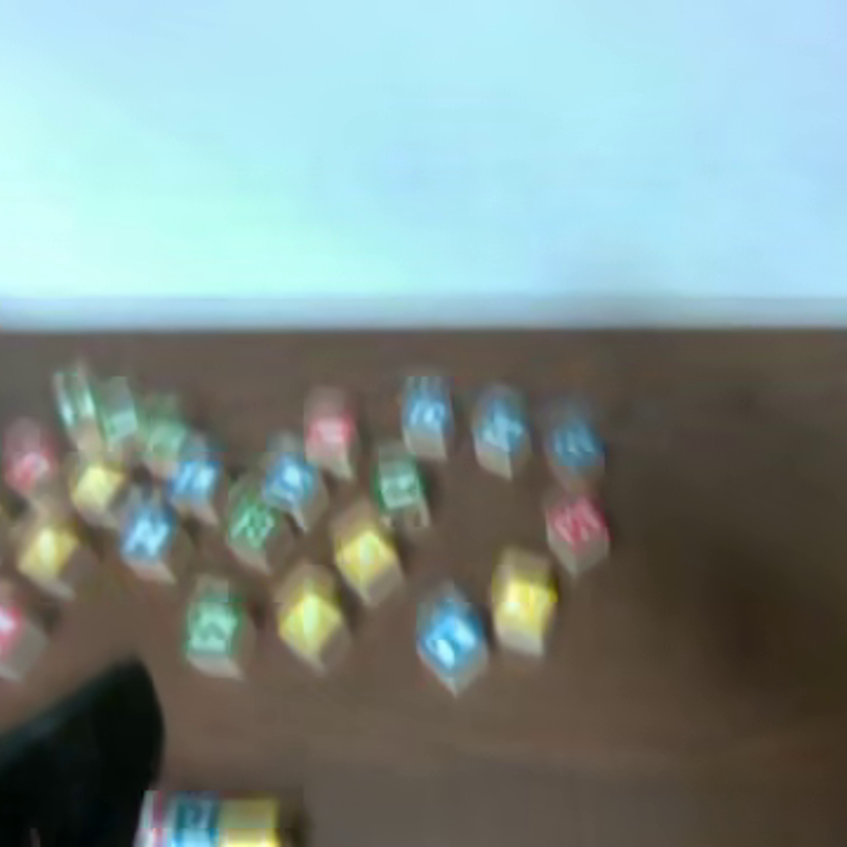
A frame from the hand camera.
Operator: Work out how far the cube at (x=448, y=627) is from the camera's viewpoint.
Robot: 17.5 inches
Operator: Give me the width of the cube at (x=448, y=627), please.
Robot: 1.5 inches
